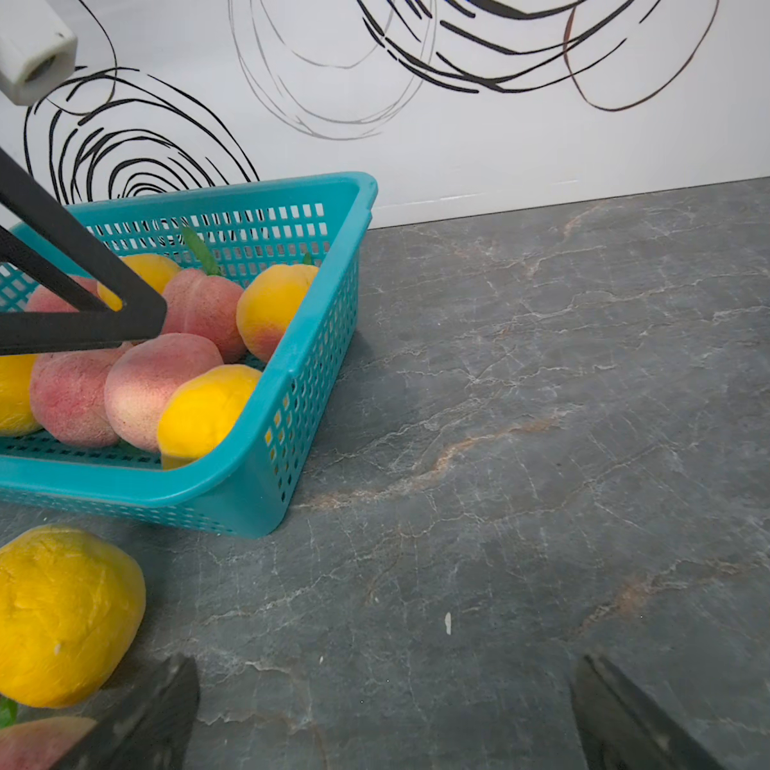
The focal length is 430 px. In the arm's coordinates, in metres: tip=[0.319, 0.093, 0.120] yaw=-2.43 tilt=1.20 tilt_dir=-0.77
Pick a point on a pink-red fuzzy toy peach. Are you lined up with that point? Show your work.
Pink-red fuzzy toy peach: pixel (170, 359)
Where the gripper would land if lowered vertically: (459, 711)
Offset right in the picture ~ -0.158 m
Offset up in the picture ~ 0.165 m
Picture right, in the arm's axes = (cos(yaw), sin(yaw)) = (cos(-2.43), sin(-2.43)) = (-0.757, -0.653)
Picture up, in the arm's axes = (-sin(yaw), cos(yaw)) = (0.653, -0.757)
Move = offset right * picture right + offset up * picture up = -0.158 * (-0.757, -0.653) + 0.165 * (0.653, -0.757) = (0.227, -0.022) m
Goal = tip + move = (0.319, 0.093) + (0.227, -0.022) = (0.546, 0.071) m
Length of the move = sqrt(0.227**2 + (-0.022)**2) = 0.228 m
Lined up (within 0.02 m)? 0.228 >= 0.02, so no
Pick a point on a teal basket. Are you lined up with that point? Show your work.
Teal basket: pixel (42, 469)
Where the gripper would land if lowered vertically: (459, 711)
Offset right in the picture ~ -0.152 m
Offset up in the picture ~ 0.066 m
Picture right, in the arm's axes = (cos(yaw), sin(yaw)) = (cos(-2.43), sin(-2.43)) = (-0.757, -0.653)
Picture up, in the arm's axes = (-sin(yaw), cos(yaw)) = (0.653, -0.757)
Move = offset right * picture right + offset up * picture up = -0.152 * (-0.757, -0.653) + 0.066 * (0.653, -0.757) = (0.158, 0.049) m
Goal = tip + move = (0.319, 0.093) + (0.158, 0.049) = (0.477, 0.142) m
Length of the move = sqrt(0.158**2 + 0.049**2) = 0.165 m
Lined up (within 0.02 m)? 0.165 >= 0.02, so no
